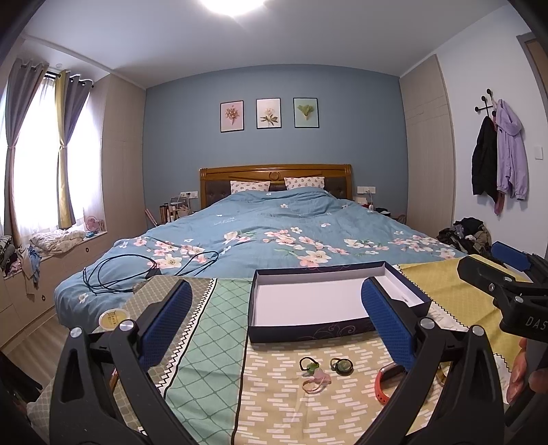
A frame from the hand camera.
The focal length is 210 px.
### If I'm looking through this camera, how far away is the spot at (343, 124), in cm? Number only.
229.9

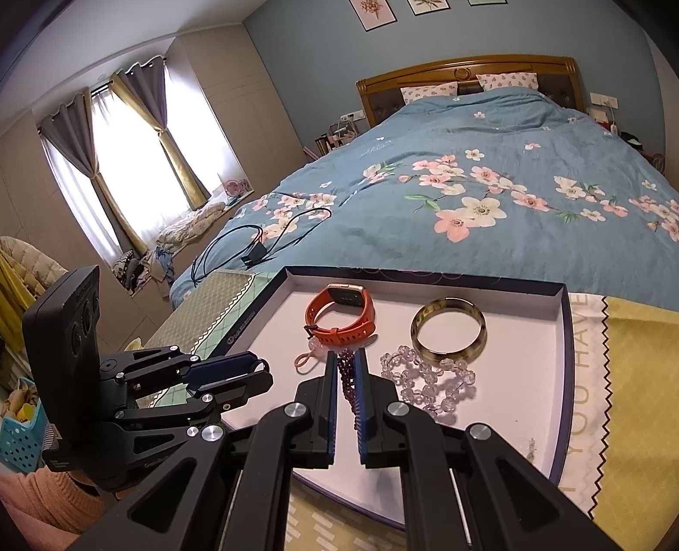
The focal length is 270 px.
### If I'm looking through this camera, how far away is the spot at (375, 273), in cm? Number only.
25.3

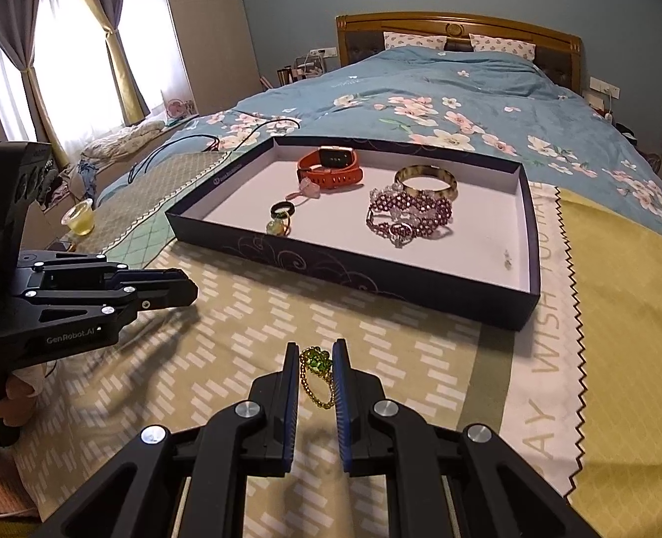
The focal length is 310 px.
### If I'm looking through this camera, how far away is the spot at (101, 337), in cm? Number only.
11.7

